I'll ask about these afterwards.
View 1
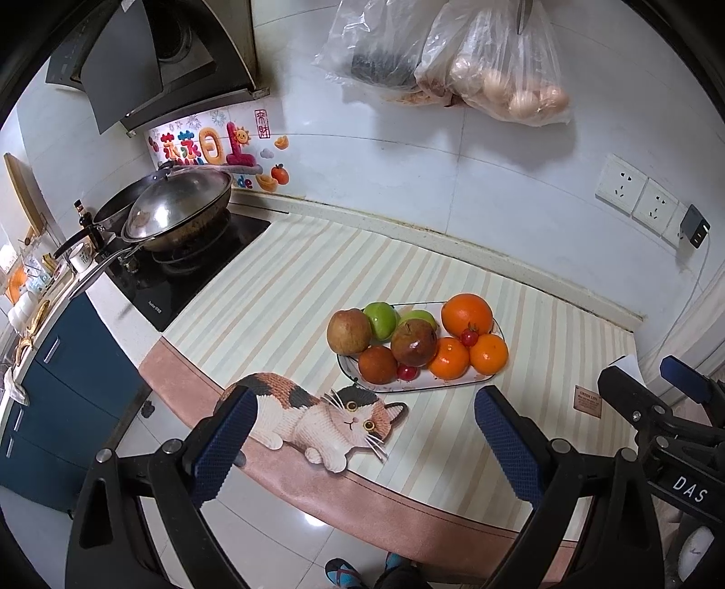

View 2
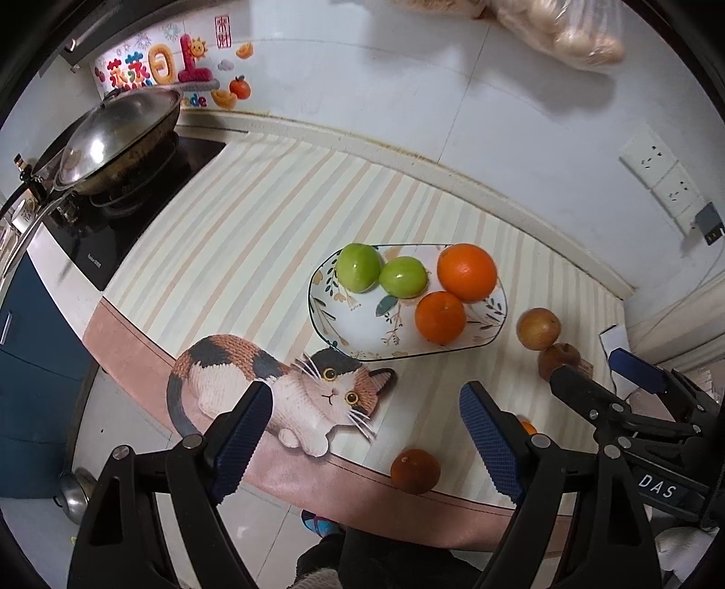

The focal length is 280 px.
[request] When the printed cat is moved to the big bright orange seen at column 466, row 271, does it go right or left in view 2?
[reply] right
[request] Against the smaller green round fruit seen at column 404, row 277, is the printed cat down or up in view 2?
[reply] down
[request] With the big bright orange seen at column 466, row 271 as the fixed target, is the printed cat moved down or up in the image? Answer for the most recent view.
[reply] up
